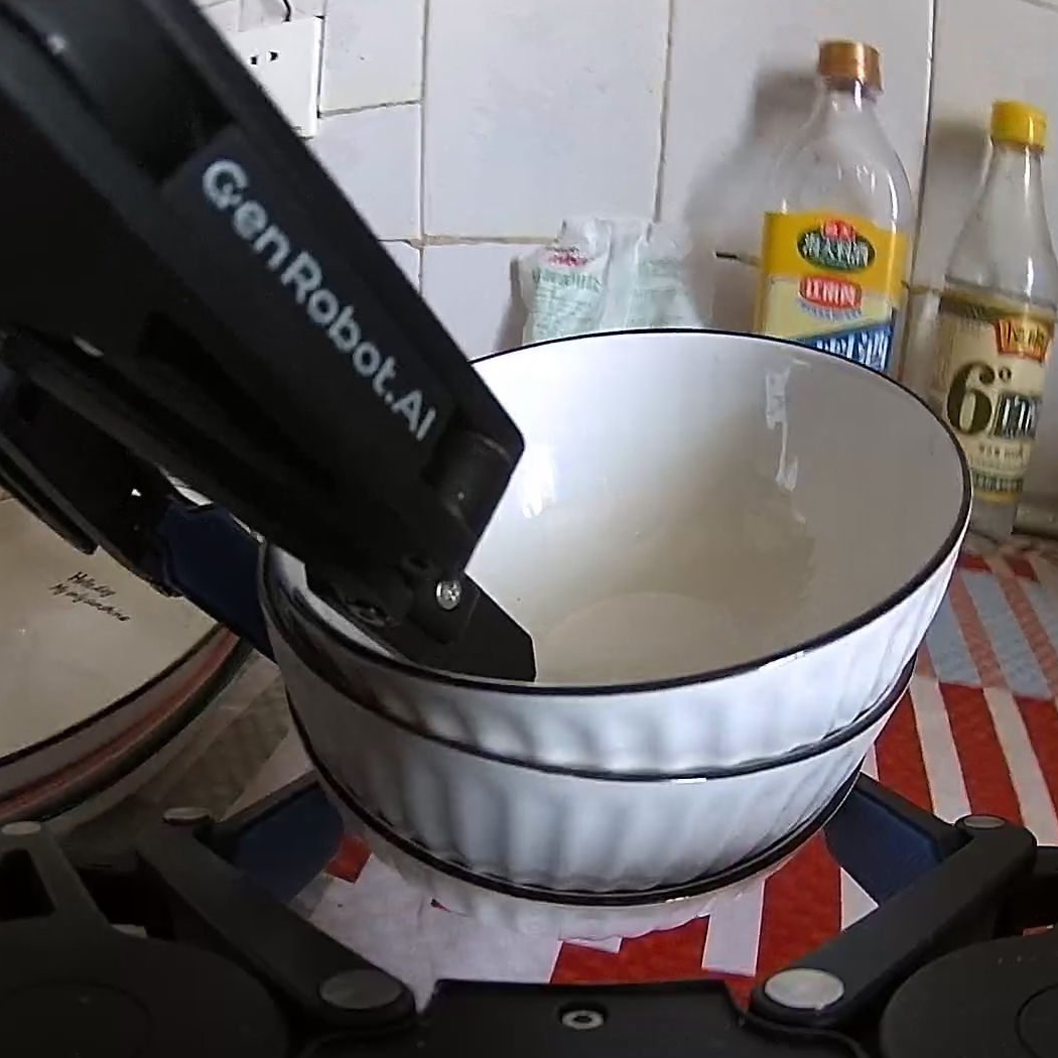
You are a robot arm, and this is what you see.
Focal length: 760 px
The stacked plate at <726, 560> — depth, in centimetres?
I'd say 16.3 centimetres.
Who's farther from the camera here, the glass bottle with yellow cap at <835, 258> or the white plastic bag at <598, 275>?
That would be the white plastic bag.
